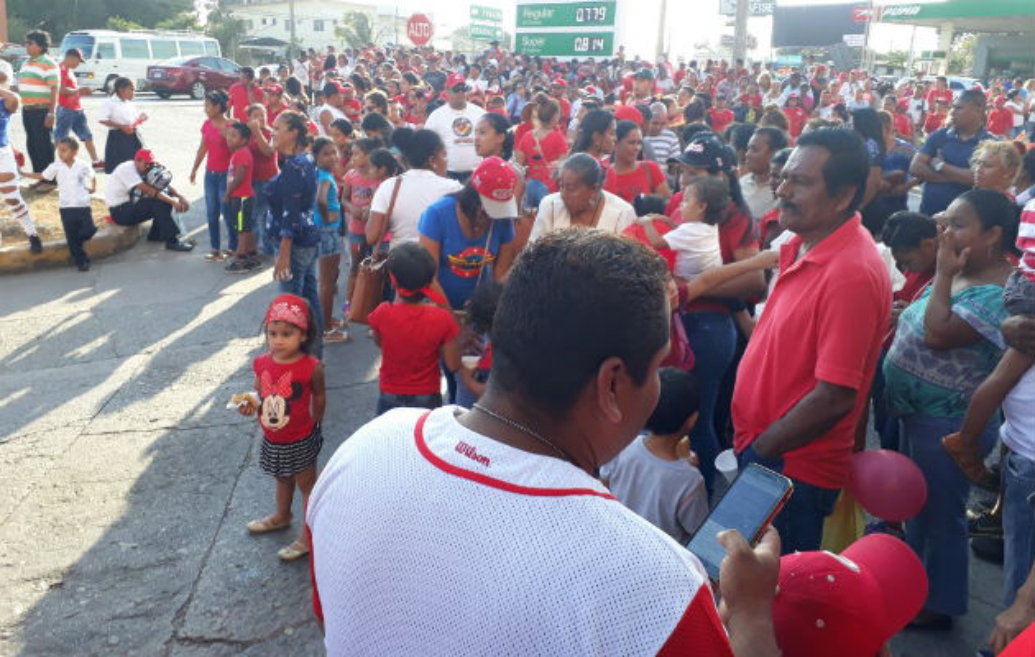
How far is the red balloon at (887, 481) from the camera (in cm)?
268.0
